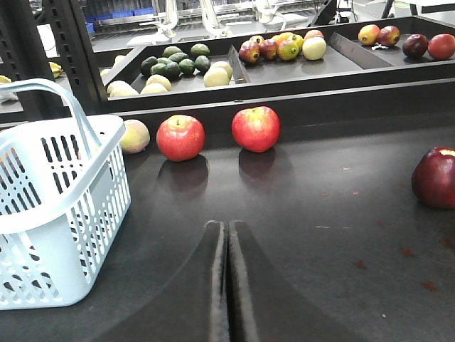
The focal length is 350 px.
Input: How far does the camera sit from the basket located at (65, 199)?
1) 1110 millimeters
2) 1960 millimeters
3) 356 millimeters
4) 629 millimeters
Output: 3)
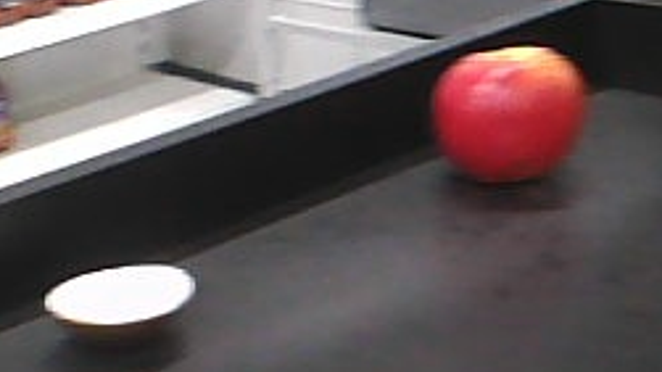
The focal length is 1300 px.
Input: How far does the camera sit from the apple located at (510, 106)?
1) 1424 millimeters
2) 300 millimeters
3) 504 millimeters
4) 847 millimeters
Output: 4)
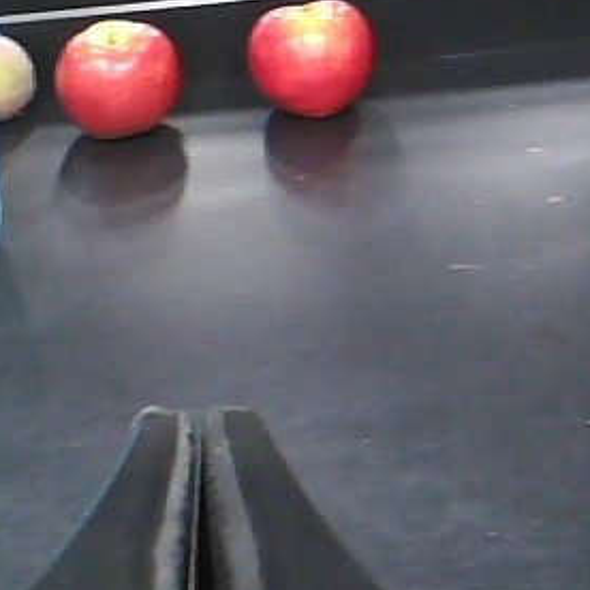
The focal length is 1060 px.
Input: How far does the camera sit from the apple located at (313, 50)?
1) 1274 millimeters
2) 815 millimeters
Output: 2)
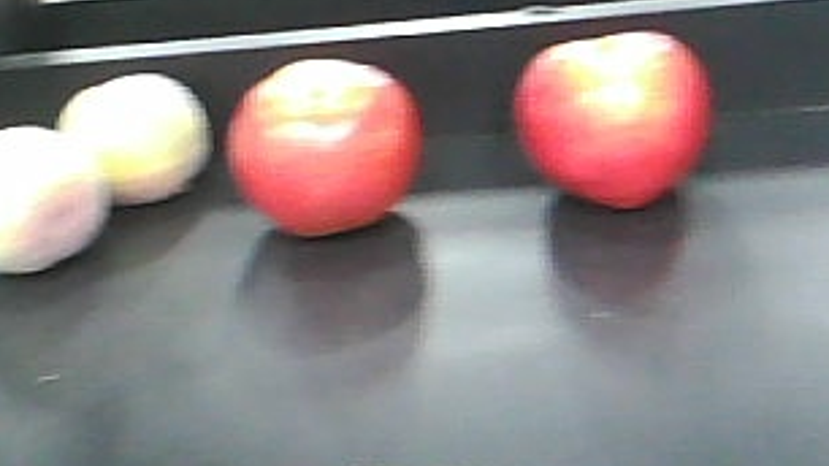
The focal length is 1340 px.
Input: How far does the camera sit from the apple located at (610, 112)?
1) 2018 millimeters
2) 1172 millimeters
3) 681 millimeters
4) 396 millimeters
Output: 3)
